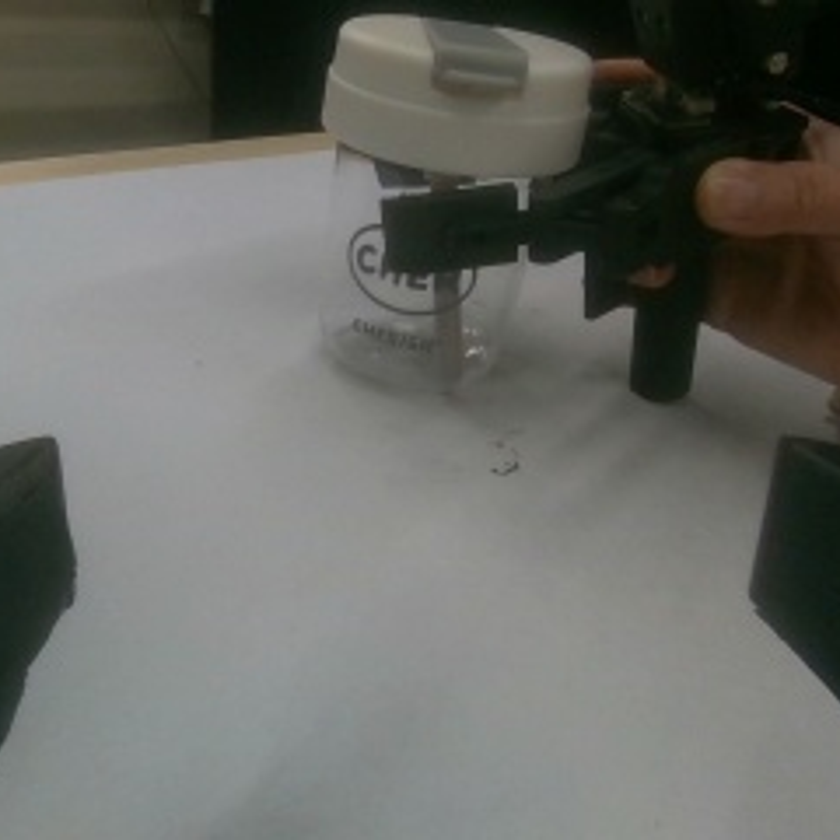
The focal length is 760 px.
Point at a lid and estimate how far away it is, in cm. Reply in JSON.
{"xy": [460, 96], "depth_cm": 20.6}
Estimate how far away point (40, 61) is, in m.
1.488
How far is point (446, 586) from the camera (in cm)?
20.3
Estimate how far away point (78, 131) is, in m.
1.628
